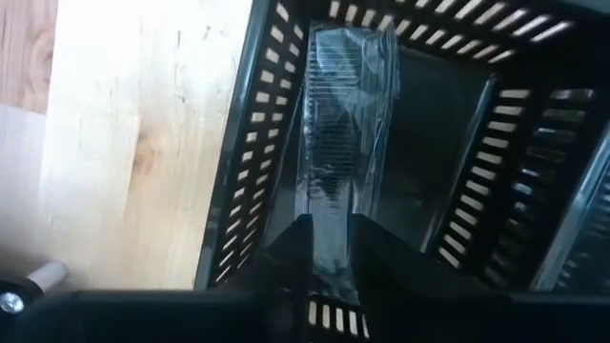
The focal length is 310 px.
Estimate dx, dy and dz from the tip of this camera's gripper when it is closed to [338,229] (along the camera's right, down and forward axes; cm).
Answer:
(0.1, 0.1, 0.1)

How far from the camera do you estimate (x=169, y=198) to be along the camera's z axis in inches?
6.06

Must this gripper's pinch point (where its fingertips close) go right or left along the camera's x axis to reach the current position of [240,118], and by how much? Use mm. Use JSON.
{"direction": "left", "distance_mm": 31}

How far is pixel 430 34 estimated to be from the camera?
119 mm

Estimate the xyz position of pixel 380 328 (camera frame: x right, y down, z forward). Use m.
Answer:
(0.018, 0.037, 0.074)

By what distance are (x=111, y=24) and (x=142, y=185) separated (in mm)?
74

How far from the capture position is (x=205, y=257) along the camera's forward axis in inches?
4.11

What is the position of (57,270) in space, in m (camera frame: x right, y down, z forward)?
(-0.131, 0.050, 0.160)

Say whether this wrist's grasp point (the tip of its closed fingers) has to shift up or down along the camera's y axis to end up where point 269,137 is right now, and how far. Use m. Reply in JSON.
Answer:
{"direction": "up", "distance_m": 0.034}

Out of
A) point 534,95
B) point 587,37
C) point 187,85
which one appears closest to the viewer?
point 587,37

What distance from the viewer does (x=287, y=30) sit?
0.348ft

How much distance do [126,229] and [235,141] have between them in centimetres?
10.1

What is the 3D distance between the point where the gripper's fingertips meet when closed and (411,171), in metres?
0.061

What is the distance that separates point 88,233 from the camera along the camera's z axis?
0.520ft

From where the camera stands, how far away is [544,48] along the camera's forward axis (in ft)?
0.358

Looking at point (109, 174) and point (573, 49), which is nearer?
point (573, 49)

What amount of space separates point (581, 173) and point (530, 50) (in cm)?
4.9

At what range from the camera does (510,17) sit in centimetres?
9.9

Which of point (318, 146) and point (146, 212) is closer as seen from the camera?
point (318, 146)

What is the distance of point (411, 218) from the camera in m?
0.156

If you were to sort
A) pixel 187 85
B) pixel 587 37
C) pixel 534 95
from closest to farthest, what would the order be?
pixel 587 37 < pixel 534 95 < pixel 187 85

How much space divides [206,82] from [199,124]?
0.020m

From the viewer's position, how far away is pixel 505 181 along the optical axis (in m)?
0.128

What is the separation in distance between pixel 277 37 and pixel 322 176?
49 mm

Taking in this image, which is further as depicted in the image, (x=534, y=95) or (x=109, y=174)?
(x=109, y=174)

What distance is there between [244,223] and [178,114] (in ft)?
0.203

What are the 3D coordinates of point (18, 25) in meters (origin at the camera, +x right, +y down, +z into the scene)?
(-0.127, -0.066, 0.135)
